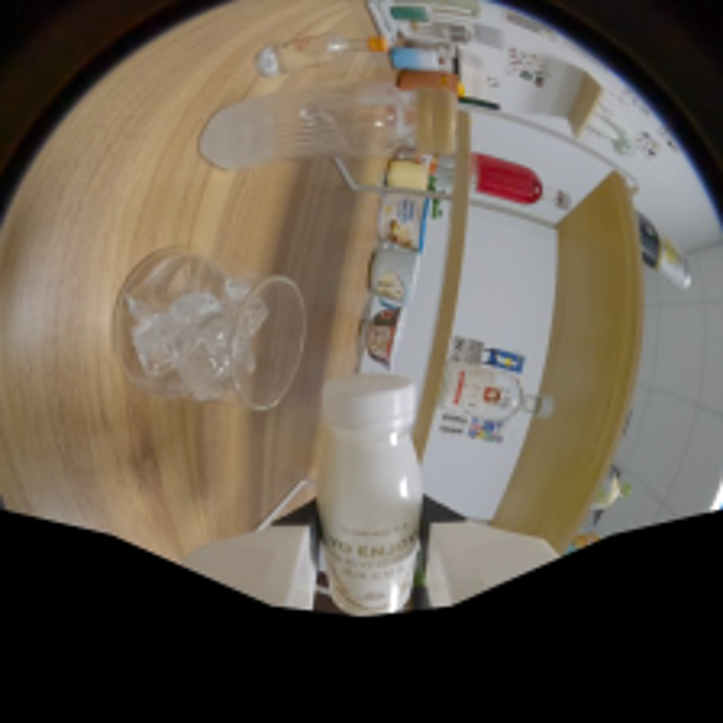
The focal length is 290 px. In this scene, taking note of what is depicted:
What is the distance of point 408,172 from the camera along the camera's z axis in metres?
0.527

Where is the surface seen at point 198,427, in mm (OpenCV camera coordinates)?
(-121, 48, 181)

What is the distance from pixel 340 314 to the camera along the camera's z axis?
464 mm

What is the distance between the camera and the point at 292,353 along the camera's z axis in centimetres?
15.3

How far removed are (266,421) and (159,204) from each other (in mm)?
236

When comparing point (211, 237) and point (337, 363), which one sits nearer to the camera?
point (211, 237)

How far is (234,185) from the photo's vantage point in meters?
0.154

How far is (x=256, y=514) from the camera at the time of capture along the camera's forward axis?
0.289m

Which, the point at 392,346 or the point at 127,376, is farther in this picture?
the point at 392,346

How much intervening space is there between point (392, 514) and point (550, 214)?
2.013 metres

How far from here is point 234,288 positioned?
0.350ft

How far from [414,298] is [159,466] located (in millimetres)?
1974

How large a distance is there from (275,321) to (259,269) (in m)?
0.098

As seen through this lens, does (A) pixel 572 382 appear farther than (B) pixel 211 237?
Yes

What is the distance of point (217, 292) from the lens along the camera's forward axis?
0.105 m

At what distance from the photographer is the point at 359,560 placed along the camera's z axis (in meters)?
0.095

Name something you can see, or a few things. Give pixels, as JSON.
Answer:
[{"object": "larger clear glass vessel", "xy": [308, 130]}, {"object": "clear round drinking glass", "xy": [208, 327]}, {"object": "light wood-grain table", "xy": [114, 162]}]

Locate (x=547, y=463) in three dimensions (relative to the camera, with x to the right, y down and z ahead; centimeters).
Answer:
(21.5, 11.6, 26.0)
